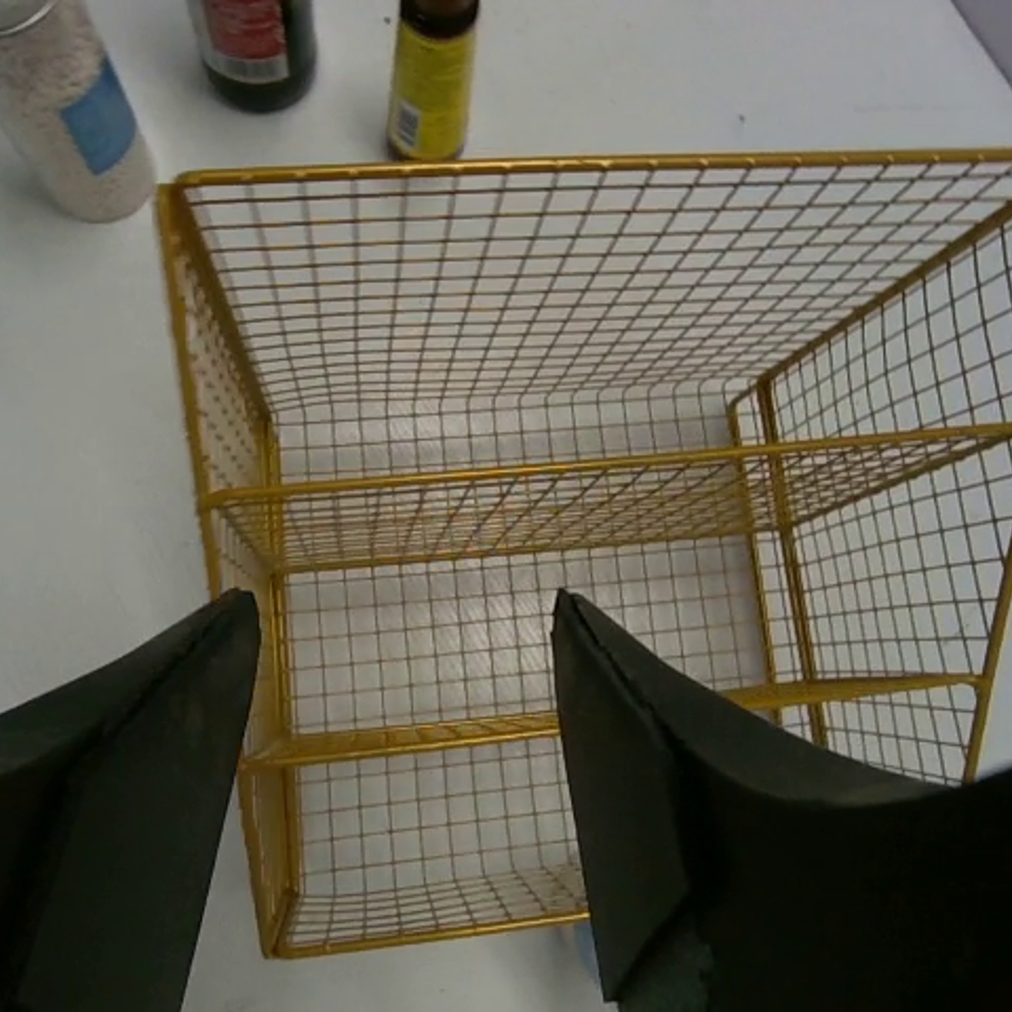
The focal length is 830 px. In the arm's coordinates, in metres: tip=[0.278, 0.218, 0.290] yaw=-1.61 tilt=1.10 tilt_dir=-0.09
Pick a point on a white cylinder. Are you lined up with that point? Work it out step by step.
White cylinder: at (49, 95)
Where the gripper would land if it went straight down: (374, 665)
Gap right in the picture ≈ -0.146 m
Gap up in the picture ≈ 0.233 m
Picture right, in the arm's axes = (cos(yaw), sin(yaw)) = (cos(-1.61), sin(-1.61)) = (-0.039, -0.999)
Picture up, in the arm's axes = (-sin(yaw), cos(yaw)) = (0.999, -0.039)
Move = gap right · picture right + gap up · picture up = -0.146 · (-0.039, -0.999) + 0.233 · (0.999, -0.039) = (0.238, 0.137) m
Target = tip + move = (0.278, 0.218) + (0.238, 0.137) = (0.516, 0.355) m
Length of the move = √(0.238² + 0.137²) = 0.275 m
Lined up (within 0.02 m)? 0.275 ≥ 0.02, so no
